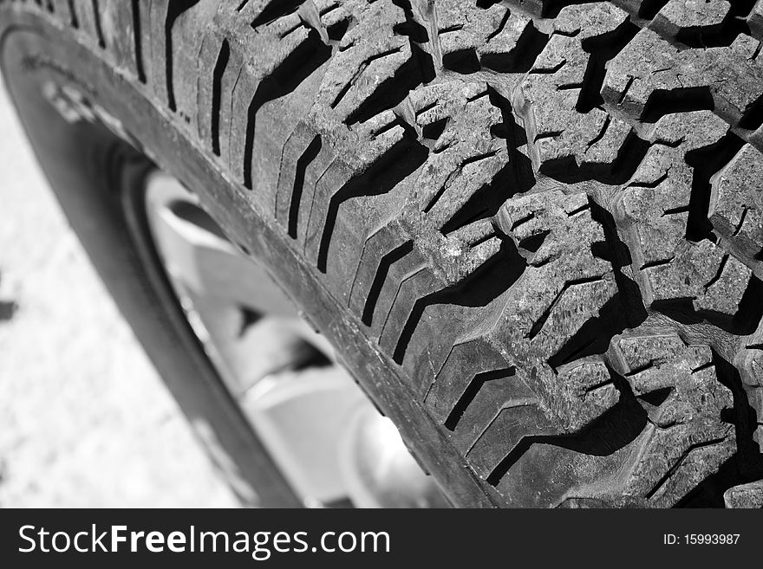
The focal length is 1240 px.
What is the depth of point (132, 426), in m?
0.848
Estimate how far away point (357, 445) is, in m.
0.658
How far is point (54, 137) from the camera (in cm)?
65.6
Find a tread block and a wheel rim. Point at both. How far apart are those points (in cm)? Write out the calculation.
Tread block: pixel (674, 413), depth ≈ 40.6 cm
Wheel rim: pixel (279, 365), depth ≈ 68.9 cm
Difference in the image plane ≈ 15.3 cm
Depth difference = 68.9 - 40.6 = 28.3 cm
Distance = √(difference in the image plane² + depth difference²) = √(15.3² + 28.3²) = 32.2 cm
